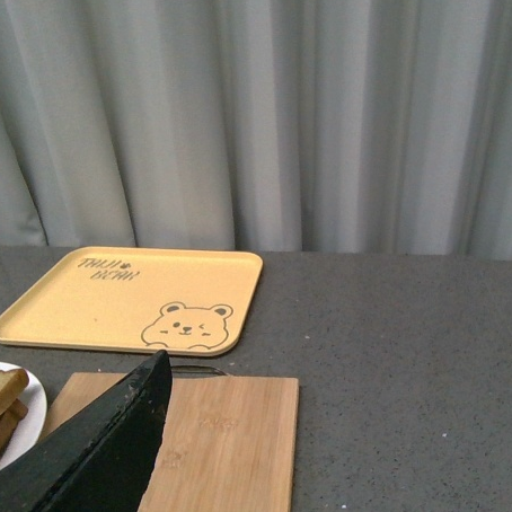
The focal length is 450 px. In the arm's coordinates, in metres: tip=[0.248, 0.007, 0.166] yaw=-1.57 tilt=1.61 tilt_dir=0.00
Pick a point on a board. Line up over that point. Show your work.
Board: pixel (220, 448)
Spot straight below the gripper: below the picture
Gap right in the picture: about -0.095 m
Gap up in the picture: about 0.194 m
Picture right, in the arm's axes = (cos(yaw), sin(yaw)) = (cos(-1.57), sin(-1.57)) = (0.001, -1.000)
Picture up, in the arm's axes = (-sin(yaw), cos(yaw)) = (1.000, 0.001)
Move = gap right * picture right + gap up * picture up = -0.095 * (0.001, -1.000) + 0.194 * (1.000, 0.001) = (0.194, 0.095) m
Target = tip + move = (0.248, 0.007) + (0.194, 0.095) = (0.442, 0.102) m
Length of the move = sqrt(0.194^2 + 0.095^2) = 0.216 m
Lined up to begin with (within 0.02 m)? 0.216 >= 0.02, so no
